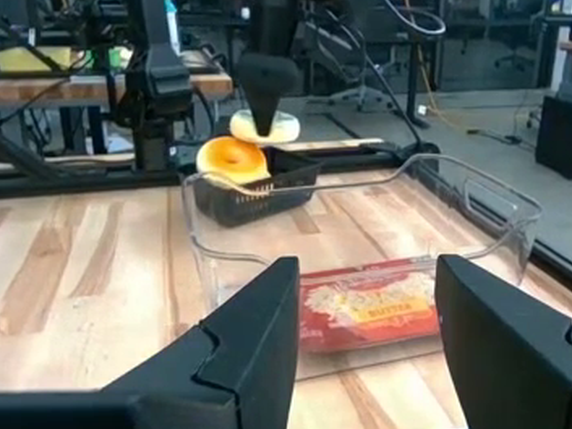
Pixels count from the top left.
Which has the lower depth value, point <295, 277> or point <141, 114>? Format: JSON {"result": "point <295, 277>"}
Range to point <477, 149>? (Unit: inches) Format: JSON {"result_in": 153.1}
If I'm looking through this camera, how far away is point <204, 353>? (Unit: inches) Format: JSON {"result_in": 2.7}
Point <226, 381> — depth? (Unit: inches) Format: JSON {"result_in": 2.5}
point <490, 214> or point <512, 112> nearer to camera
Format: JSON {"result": "point <490, 214>"}
